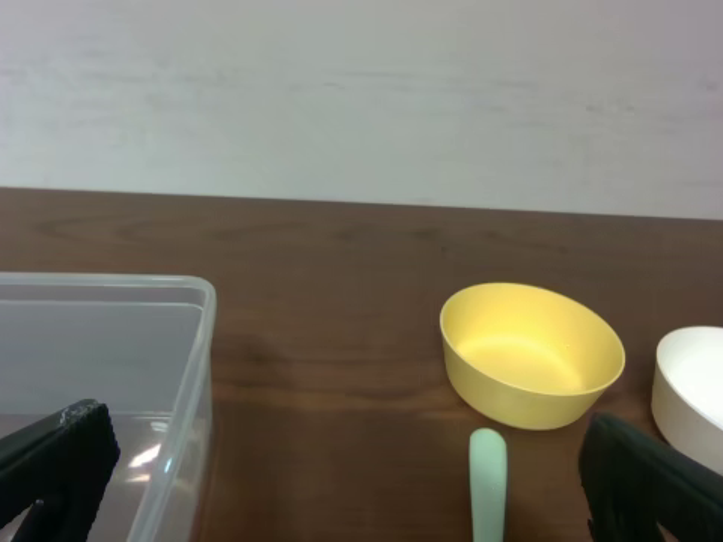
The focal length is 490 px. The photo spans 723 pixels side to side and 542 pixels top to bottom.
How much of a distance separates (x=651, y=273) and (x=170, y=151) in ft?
1.770

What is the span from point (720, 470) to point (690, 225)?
1.391 feet

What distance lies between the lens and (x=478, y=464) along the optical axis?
11.50 inches

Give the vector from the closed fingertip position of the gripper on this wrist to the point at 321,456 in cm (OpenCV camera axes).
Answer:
(-2.0, 7.8, 19.8)

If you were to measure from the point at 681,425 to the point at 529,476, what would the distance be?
0.099m

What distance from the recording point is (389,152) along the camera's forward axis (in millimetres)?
567

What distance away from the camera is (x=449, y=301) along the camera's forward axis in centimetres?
36.1

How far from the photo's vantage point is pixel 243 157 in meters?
0.565

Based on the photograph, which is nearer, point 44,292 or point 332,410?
point 44,292

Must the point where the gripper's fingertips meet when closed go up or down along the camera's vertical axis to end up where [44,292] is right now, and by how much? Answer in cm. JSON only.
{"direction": "up", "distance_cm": 2.2}

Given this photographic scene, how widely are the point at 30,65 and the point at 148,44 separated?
0.443 ft

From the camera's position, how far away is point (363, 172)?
577 millimetres

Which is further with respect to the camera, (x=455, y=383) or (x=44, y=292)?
(x=455, y=383)

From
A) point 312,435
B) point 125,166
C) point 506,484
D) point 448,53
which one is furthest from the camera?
point 125,166

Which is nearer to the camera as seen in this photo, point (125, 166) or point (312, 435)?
point (312, 435)

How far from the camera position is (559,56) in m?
0.521

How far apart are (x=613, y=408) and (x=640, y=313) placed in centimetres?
14.0

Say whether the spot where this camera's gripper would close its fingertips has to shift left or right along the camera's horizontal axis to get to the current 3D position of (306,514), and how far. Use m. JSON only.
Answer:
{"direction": "left", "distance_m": 0.025}

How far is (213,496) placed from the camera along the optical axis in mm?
266

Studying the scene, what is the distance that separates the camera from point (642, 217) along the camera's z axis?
625 millimetres

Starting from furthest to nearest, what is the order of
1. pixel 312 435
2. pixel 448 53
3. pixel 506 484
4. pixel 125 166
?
pixel 125 166
pixel 448 53
pixel 312 435
pixel 506 484

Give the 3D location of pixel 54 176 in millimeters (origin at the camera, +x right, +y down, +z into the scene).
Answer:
(-372, -114, 574)

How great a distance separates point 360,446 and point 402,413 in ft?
0.131

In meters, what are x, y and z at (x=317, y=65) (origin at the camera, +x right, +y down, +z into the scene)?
(-0.048, -0.218, 0.515)

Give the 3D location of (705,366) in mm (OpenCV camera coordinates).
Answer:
(239, 67, 348)

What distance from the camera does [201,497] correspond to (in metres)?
0.265

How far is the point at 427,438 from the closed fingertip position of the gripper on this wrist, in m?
0.231
